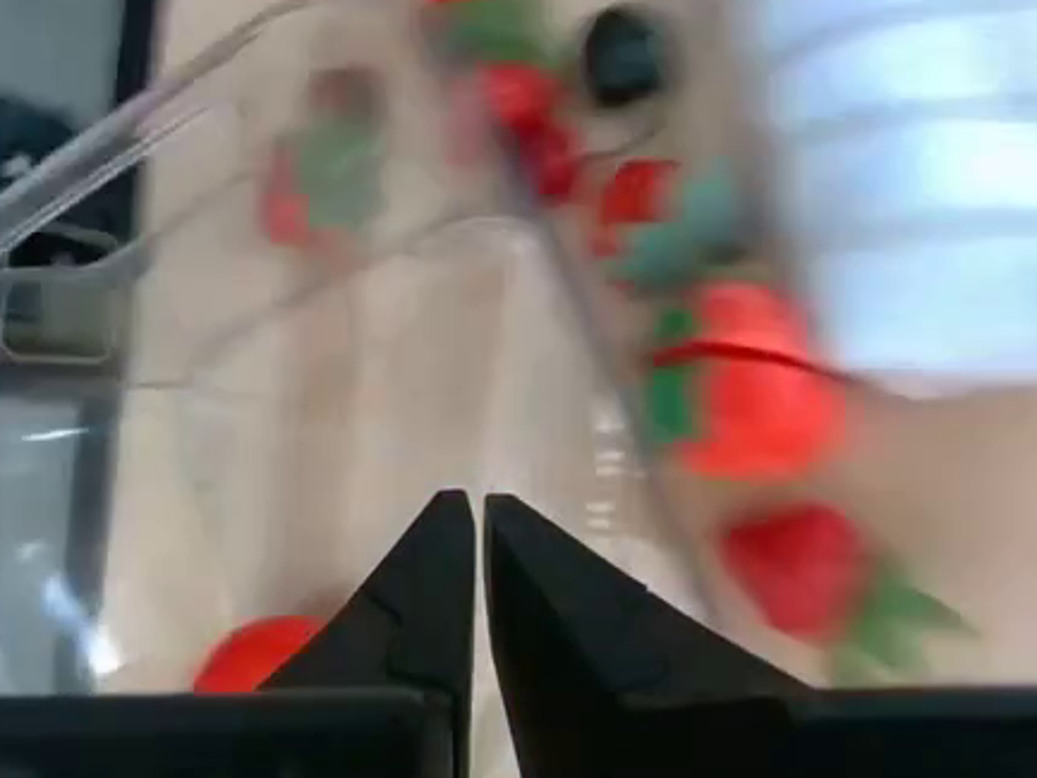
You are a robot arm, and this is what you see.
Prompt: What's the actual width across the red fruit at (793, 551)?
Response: ~1.1 inches

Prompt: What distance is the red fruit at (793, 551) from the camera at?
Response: ~6.9 inches

